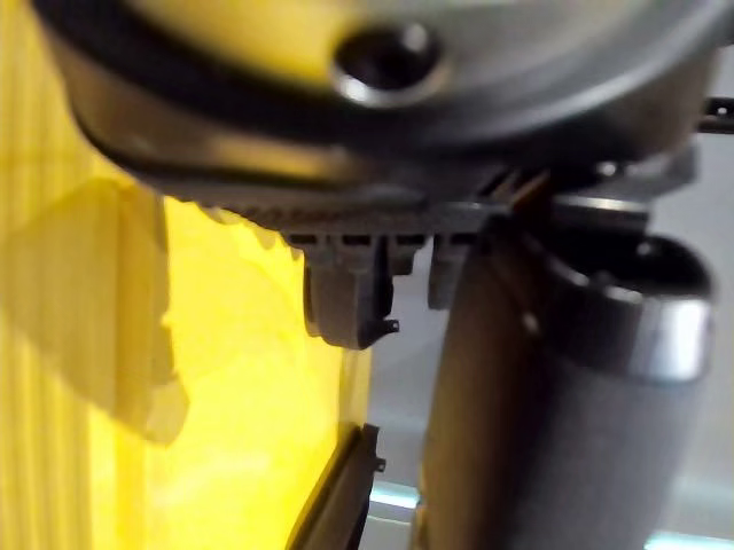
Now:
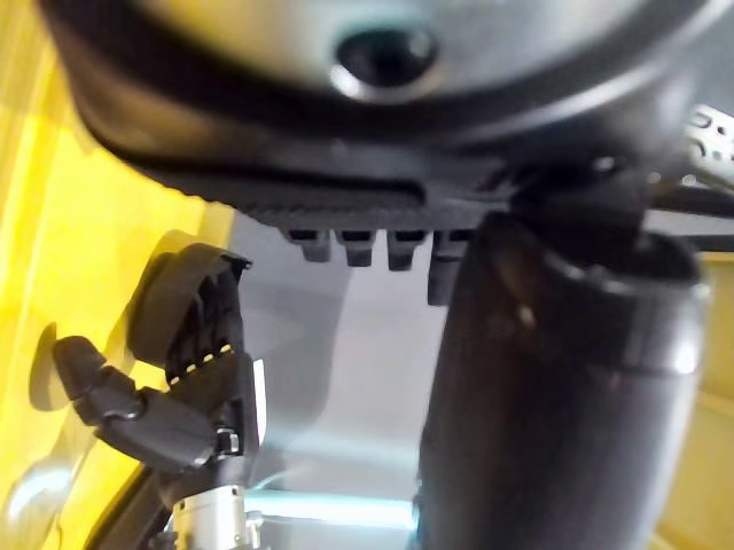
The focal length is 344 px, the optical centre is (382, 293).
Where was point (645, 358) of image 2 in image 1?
moved
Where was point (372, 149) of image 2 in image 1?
moved
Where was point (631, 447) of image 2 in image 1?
moved
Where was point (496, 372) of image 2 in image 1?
on the gripper
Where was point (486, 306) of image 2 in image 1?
on the gripper
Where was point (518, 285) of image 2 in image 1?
on the gripper
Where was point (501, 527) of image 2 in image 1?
on the gripper
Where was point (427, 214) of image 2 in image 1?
on the gripper
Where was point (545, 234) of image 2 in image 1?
on the gripper
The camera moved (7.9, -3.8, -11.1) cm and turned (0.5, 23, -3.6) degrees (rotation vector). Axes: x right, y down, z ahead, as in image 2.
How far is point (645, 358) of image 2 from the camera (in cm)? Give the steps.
Match in image 1: it moved, so can't triangulate
Depth by eye ≈ 4.2 cm
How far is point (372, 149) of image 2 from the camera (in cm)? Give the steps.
Match in image 1: it moved, so can't triangulate
Depth by eye ≈ 4.7 cm
